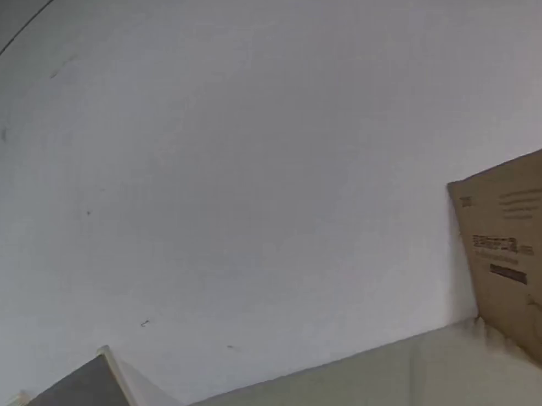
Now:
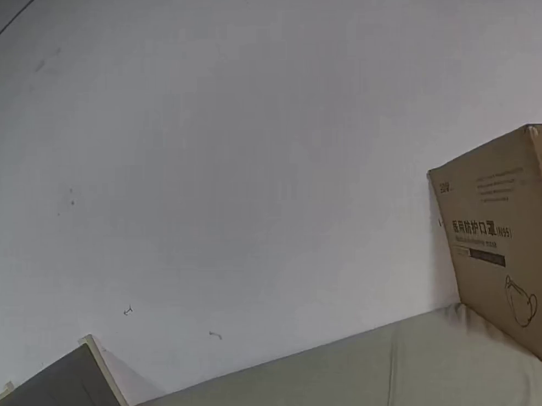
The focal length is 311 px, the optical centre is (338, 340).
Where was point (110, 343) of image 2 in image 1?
[127, 354]
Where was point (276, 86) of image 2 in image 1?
[294, 97]
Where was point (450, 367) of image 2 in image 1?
[471, 385]
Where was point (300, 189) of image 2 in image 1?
[319, 202]
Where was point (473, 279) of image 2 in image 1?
[493, 294]
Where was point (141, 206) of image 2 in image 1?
[159, 217]
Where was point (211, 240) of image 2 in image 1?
[230, 253]
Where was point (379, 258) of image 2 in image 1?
[398, 272]
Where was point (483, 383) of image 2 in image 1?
[504, 402]
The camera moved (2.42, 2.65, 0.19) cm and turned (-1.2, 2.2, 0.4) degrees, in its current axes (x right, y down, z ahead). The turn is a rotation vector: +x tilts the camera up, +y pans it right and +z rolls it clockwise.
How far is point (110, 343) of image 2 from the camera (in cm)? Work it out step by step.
Match in image 1: (127, 354)
Lens distortion: too large to triangulate
Depth ≈ 114.2 cm
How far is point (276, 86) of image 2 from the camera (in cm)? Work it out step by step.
Match in image 1: (294, 97)
Lens distortion: too large to triangulate
Depth ≈ 83.8 cm
